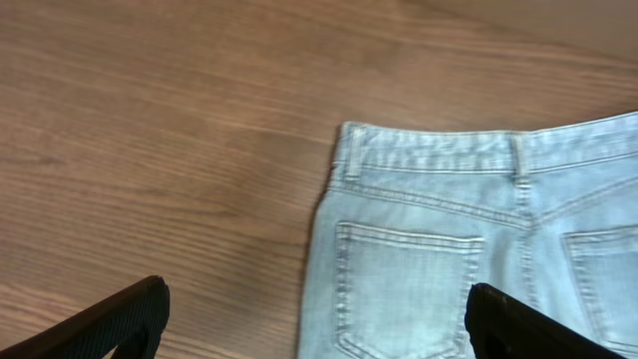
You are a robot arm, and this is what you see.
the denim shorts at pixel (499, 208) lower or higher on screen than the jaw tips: higher
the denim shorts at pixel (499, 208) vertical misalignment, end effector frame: 8.9 centimeters down
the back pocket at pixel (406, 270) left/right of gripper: right
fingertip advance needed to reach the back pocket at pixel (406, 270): 16.5 centimeters
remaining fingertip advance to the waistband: 23.1 centimeters
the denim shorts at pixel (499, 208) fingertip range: 27.7 centimeters
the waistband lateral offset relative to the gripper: 27.8 centimeters to the right
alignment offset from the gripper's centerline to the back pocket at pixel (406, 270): 8.1 centimeters to the right, then 13.8 centimeters down
